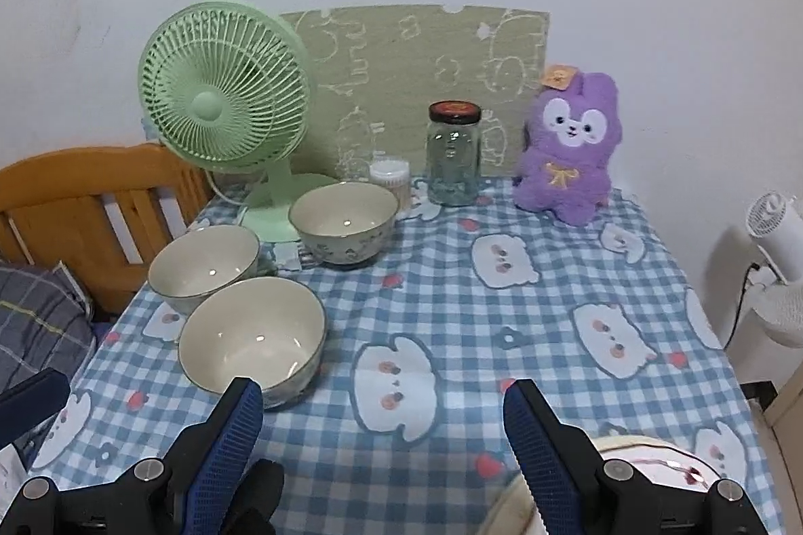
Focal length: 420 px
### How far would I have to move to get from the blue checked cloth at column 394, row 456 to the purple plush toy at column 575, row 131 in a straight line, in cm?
45.8 cm

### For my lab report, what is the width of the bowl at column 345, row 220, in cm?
11.9 cm

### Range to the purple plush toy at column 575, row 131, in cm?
49.3 cm

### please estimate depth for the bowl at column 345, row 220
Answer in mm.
515 mm

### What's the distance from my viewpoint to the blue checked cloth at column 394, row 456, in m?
0.307 m

